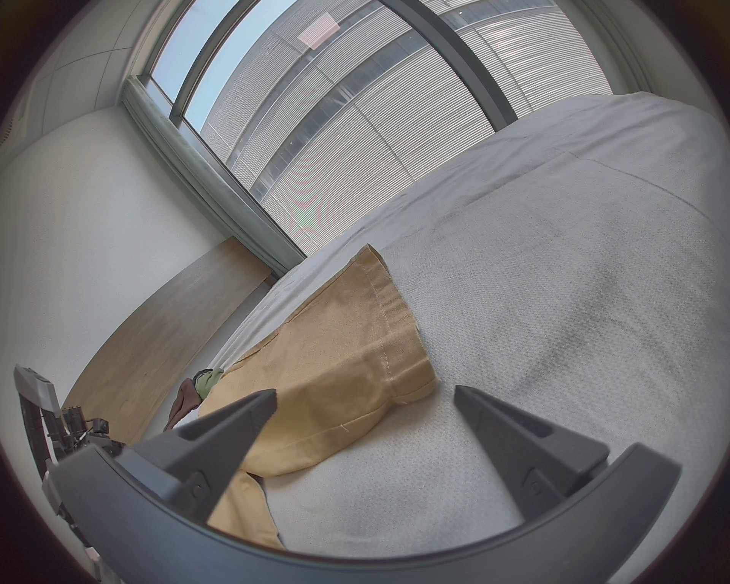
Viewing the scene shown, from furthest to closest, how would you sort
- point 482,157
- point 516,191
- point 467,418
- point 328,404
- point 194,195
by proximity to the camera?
point 194,195 → point 482,157 → point 516,191 → point 328,404 → point 467,418

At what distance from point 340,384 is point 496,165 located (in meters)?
0.40

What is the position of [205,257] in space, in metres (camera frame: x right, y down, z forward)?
(-1.012, -0.221, 1.028)

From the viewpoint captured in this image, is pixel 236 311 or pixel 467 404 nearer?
pixel 467 404

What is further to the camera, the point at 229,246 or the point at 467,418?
the point at 229,246

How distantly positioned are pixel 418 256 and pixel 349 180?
3.453ft

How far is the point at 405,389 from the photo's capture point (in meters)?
0.08

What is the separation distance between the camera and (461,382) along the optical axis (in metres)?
0.08

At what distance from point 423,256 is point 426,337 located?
0.368ft

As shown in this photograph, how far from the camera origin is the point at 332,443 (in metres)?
0.10

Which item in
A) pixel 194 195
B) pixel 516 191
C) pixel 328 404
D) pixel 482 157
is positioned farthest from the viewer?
pixel 194 195

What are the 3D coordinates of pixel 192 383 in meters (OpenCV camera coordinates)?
(-0.492, 0.259, 0.418)

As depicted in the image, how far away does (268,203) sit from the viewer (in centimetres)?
126.6

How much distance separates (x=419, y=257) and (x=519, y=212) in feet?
0.36

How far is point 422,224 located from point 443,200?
75mm

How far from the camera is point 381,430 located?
90 mm

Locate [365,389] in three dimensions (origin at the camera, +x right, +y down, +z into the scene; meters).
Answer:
(0.000, 0.047, 0.090)

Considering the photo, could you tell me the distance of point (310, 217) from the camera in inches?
47.80

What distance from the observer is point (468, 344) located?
0.320 ft

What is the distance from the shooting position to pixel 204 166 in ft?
2.95

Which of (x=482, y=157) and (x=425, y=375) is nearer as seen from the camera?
(x=425, y=375)

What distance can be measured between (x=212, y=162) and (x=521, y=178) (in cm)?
166.1

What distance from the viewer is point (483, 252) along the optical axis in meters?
0.14
